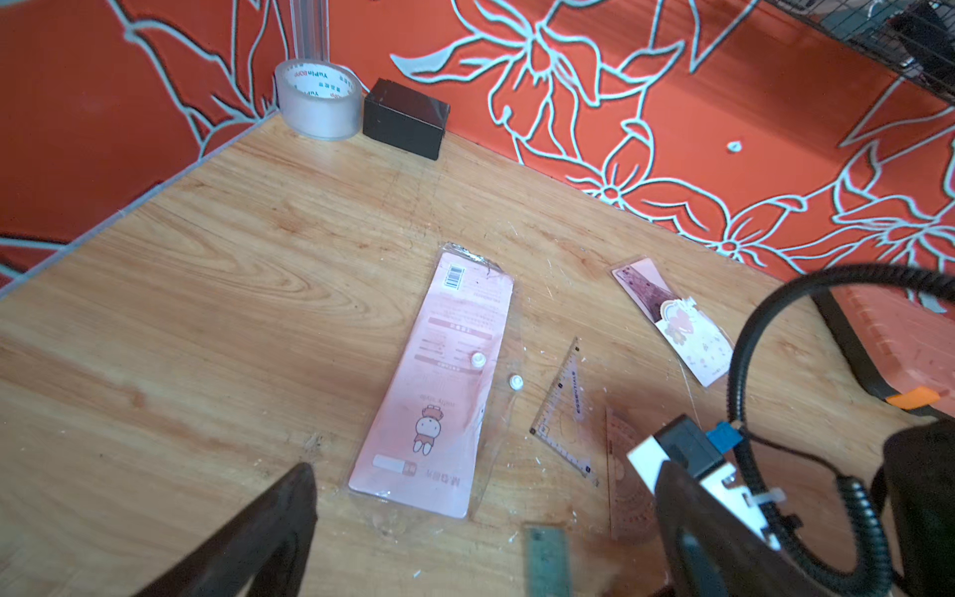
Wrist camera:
measured depth of the flat pink pouch near (441, 383)	27.6 cm
the flat pink pouch near (441, 383) left/right of gripper	left
